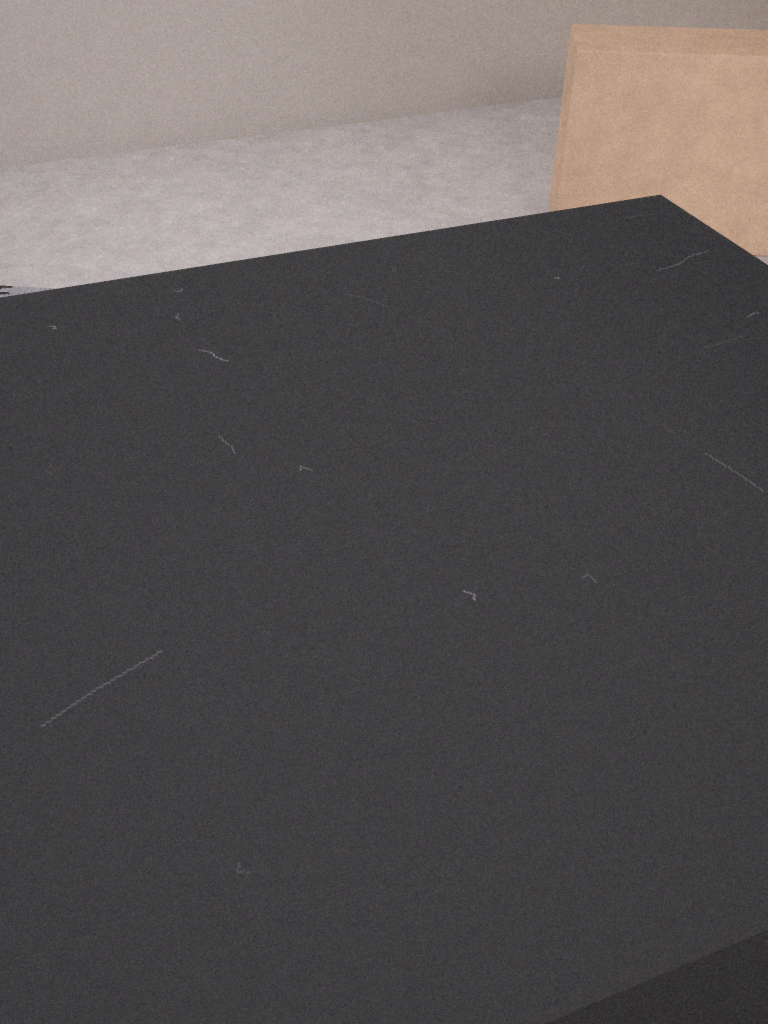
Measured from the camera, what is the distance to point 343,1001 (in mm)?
104

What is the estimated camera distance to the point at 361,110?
2.889 m

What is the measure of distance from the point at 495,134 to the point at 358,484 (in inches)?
114.76

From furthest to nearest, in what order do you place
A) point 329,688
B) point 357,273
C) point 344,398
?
point 357,273 > point 344,398 > point 329,688

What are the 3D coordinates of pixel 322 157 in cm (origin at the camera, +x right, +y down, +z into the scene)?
(-17.5, -101.0, 268.2)

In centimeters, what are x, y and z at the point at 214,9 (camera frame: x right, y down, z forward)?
(-46.2, -136.9, 256.4)

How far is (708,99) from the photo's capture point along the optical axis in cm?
200.0

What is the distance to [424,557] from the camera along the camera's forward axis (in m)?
0.158

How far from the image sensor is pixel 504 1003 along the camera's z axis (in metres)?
0.104

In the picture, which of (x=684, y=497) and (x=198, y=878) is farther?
(x=684, y=497)

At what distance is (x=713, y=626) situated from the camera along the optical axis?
147 mm

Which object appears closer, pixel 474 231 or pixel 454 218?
pixel 474 231

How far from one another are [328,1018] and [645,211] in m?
0.232

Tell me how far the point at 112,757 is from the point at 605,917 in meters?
0.067

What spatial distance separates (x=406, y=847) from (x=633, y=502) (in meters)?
0.080

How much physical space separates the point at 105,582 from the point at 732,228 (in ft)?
7.524

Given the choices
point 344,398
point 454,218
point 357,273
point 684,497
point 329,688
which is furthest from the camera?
point 454,218

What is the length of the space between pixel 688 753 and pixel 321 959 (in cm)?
5.6

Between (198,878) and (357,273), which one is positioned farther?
(357,273)

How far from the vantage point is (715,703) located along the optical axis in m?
0.135

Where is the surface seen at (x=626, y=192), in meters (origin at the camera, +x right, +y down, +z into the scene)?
(0.553, -0.728, 2.144)

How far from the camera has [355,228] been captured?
2.318 meters

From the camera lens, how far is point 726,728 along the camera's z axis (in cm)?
13.2
